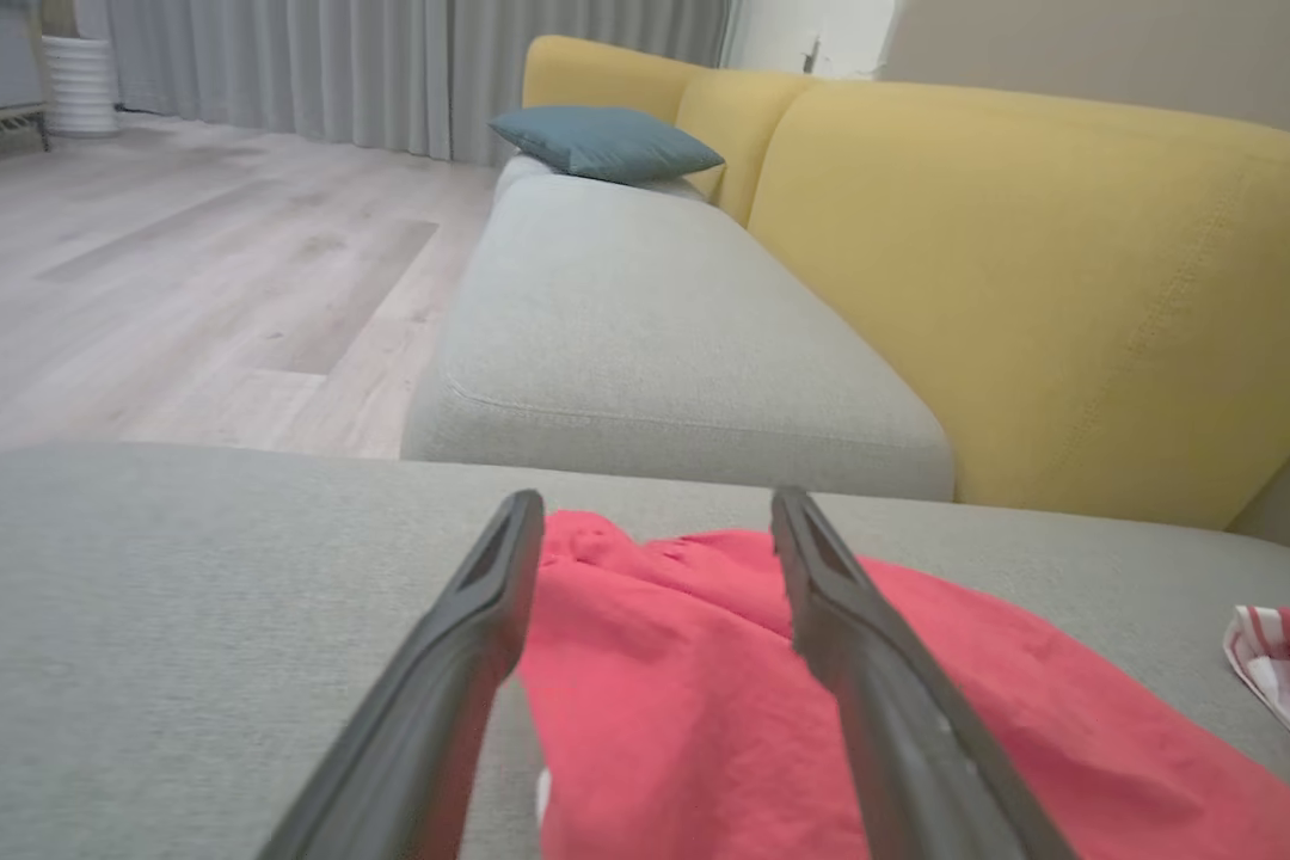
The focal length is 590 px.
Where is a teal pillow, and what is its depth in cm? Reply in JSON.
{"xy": [613, 145], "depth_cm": 144.6}
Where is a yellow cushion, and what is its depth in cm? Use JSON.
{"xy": [1117, 272], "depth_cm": 50.3}
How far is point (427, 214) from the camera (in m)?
2.19
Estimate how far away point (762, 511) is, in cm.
37.3
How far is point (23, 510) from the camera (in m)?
0.27
